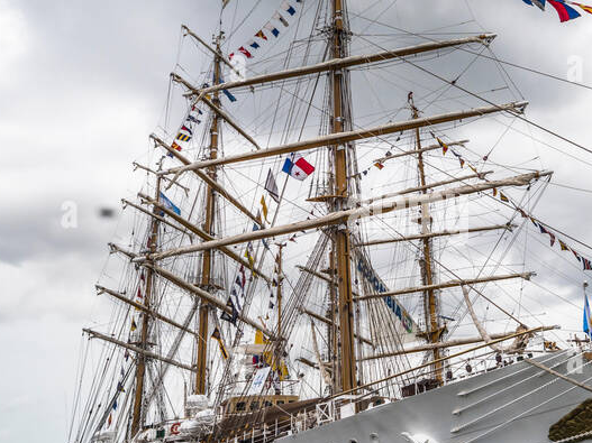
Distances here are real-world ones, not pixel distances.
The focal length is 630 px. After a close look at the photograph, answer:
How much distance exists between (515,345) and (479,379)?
3.75ft

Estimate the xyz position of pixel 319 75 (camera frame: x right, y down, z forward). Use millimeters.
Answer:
(1067, -5196, 23424)

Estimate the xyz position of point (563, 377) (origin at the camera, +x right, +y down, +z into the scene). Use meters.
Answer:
(4.71, 2.75, 10.22)

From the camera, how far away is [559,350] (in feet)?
39.8

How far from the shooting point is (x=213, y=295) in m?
36.5

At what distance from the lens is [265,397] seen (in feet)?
83.7

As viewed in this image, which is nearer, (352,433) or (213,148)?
(352,433)

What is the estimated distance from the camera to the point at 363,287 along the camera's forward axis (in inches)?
1143

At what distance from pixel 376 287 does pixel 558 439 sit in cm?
2000

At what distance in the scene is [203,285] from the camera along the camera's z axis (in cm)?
3689

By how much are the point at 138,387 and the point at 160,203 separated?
1265 cm

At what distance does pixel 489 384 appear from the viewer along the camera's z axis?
12.4 m

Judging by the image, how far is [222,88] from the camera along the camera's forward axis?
2304 centimetres

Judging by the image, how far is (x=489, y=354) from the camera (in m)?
12.9

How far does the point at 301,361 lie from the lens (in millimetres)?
28307

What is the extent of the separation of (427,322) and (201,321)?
12.9 meters

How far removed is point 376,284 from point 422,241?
13.2 feet

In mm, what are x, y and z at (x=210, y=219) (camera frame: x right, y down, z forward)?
(-4596, 34, 38342)

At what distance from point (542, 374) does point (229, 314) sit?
76.9 ft
